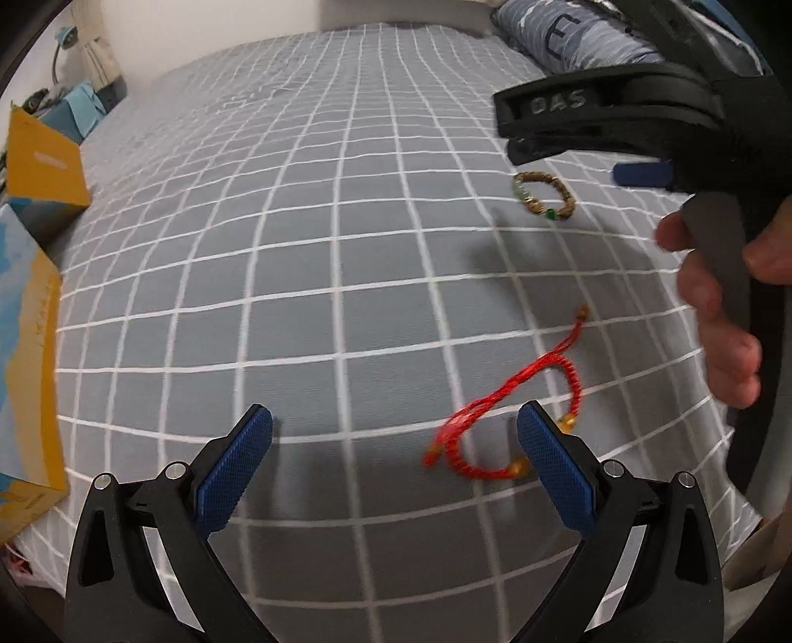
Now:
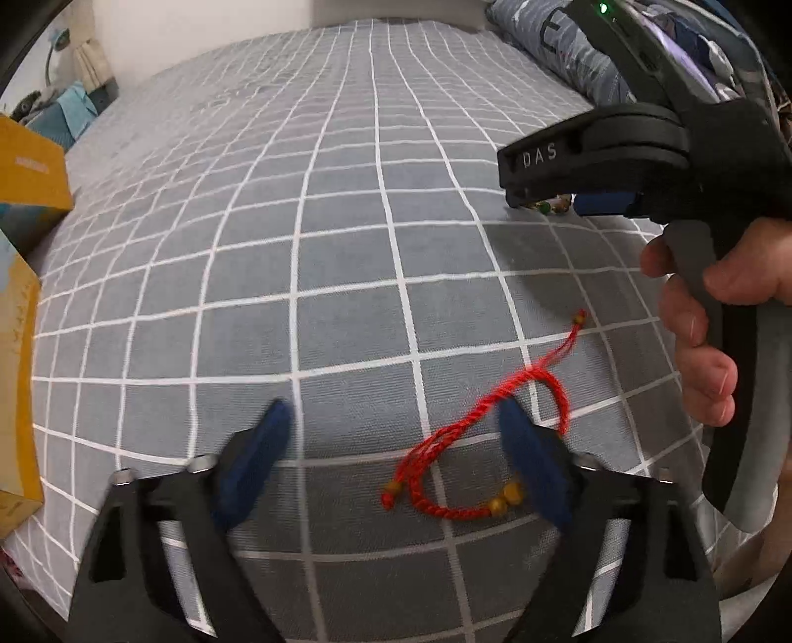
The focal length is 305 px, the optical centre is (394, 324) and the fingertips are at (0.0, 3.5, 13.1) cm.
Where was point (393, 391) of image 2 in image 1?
[428, 371]
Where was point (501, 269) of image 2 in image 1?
[515, 270]
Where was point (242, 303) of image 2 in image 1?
[288, 297]
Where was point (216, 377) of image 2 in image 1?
[264, 361]
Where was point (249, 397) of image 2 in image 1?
[297, 377]
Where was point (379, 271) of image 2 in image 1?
[410, 270]
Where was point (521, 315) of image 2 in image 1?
[533, 309]
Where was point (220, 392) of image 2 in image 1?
[268, 374]
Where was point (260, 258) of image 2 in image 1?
[301, 257]
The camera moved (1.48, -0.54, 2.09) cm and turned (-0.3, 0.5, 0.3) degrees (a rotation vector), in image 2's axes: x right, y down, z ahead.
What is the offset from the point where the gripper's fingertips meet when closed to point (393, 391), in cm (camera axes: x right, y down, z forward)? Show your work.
Same point in image 1: (428, 371)
Lens distortion: small
Without the rotation = (428, 371) rotated by (0.3, -0.5, -0.3) degrees = (426, 369)
Disparity in x = 426 - 393 = 33 px
Pixels from centre = 426 - 394 = 32 px
Depth = (focal length * move right - pixels from centre * move ahead) / disparity = (305 * 1.48 - 32 * 2.09) / 33 = (451.4 - 66.88) / 33 = 384.52 / 33 = 11.7 cm
Right of the camera = (x - centre x) * depth / focal length = (393 - 394) * 11.7 / 305 = 0.0 cm
Down from the camera = (y - centre y) * depth / focal length = (391 - 324) * 11.7 / 305 = 2.6 cm
Offset = (right, down, depth) - fingertips = (0.0, 2.6, 11.7) - (0.0, 3.5, 13.1) = (0.0, -0.9, -1.4) cm
Between the fingers? maybe
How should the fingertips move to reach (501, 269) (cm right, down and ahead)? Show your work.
Same point in image 1: (515, 270)
Lens distortion: too large to triangulate
Estimated depth ~ 14.6 cm
Right of the camera ~ 5.5 cm
Down from the camera ~ -2.8 cm
Offset = (right, down, depth) - fingertips = (5.5, -2.8, 14.6) - (0.0, 3.5, 13.1) = (5.5, -6.3, 1.5) cm
Between the fingers? no
